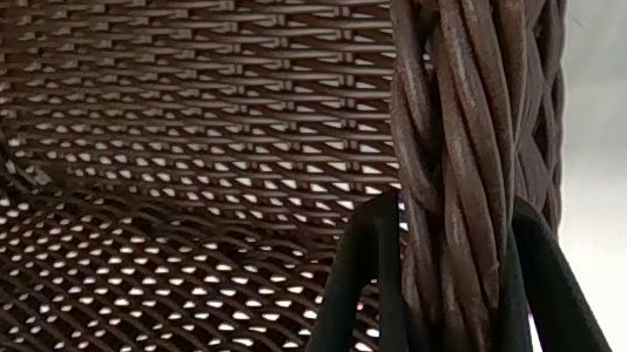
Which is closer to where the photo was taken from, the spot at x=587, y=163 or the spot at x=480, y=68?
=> the spot at x=480, y=68
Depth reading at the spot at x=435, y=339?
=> 11.9 centimeters
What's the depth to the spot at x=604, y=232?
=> 27.1 centimeters
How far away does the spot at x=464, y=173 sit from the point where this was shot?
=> 11.2 centimeters
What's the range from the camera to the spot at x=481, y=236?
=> 11.3 centimeters
